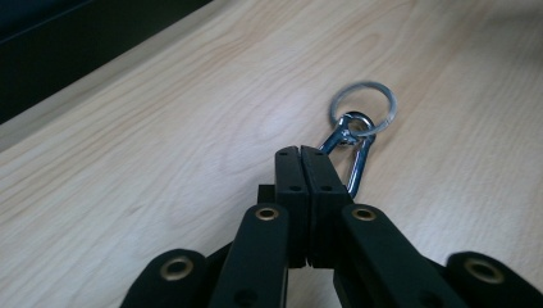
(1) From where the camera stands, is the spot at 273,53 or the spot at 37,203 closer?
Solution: the spot at 37,203
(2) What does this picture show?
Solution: A black gripper is held over a pale wood-grain surface, with a shiny clip and a ring attached to it lying just beyond the fingertips.
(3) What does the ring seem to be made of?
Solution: It seems to be made of metal.
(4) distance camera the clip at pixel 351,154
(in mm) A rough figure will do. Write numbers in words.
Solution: one hundred twenty-five millimetres
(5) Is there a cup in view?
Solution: No, there isn't.
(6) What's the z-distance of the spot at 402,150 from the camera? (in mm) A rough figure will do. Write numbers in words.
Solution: one hundred twenty-seven millimetres
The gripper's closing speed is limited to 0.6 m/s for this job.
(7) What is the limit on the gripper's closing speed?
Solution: The closing speed is limited to 0.6 m/s.
